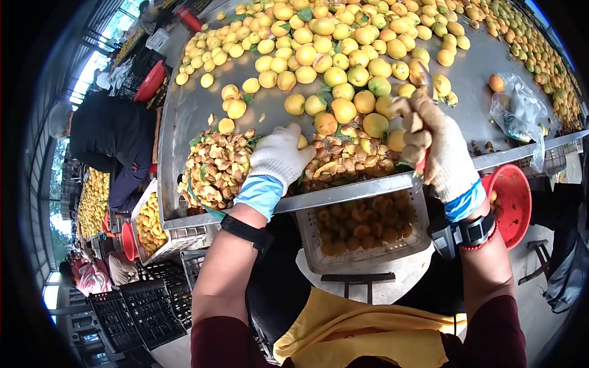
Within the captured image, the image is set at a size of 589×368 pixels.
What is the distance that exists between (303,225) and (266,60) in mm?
471

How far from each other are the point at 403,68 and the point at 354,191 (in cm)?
30.4

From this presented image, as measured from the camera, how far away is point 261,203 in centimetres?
26.4

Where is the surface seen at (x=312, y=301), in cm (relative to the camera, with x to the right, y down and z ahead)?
(0.3, 24.3, 35.1)

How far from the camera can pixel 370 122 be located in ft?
1.075

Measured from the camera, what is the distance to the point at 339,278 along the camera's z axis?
2.417ft

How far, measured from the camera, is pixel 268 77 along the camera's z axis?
1.339ft

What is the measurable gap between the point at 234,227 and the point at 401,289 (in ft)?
2.589

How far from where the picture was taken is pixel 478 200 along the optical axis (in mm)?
168

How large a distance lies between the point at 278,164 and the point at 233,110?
0.863 ft

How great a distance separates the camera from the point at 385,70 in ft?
1.106

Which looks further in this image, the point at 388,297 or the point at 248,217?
the point at 388,297

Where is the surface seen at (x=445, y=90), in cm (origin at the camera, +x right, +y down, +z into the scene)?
(29.7, -21.6, 29.9)

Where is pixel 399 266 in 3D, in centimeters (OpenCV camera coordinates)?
(38.0, 34.2, 70.5)

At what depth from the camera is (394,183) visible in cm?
29.4

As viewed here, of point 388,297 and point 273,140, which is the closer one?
point 273,140

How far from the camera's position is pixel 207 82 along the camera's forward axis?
49.2 centimetres

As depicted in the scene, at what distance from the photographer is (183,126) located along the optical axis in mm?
528

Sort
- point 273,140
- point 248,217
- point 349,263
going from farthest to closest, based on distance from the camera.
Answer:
point 349,263 > point 273,140 > point 248,217

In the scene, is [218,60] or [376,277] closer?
[218,60]

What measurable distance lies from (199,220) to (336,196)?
13.39 inches

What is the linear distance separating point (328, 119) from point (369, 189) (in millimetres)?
156

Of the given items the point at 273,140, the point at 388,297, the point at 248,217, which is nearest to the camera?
the point at 248,217
